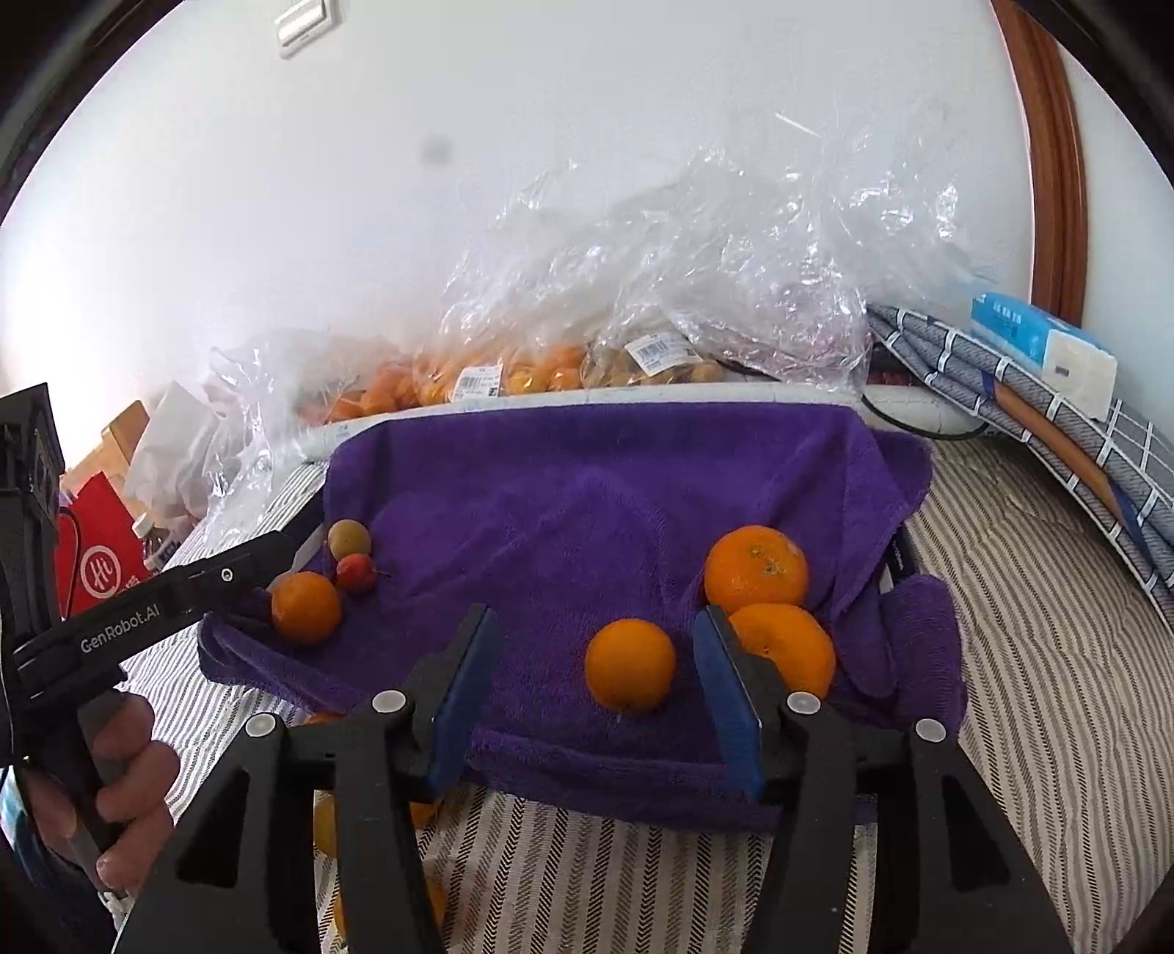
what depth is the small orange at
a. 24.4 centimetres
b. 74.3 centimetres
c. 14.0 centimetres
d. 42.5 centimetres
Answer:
c. 14.0 centimetres
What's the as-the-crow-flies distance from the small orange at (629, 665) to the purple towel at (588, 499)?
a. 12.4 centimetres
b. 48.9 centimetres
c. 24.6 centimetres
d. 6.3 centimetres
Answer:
a. 12.4 centimetres
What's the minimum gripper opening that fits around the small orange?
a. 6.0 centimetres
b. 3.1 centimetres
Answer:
b. 3.1 centimetres
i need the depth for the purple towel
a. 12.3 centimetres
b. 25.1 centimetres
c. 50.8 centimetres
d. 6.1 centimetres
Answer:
b. 25.1 centimetres
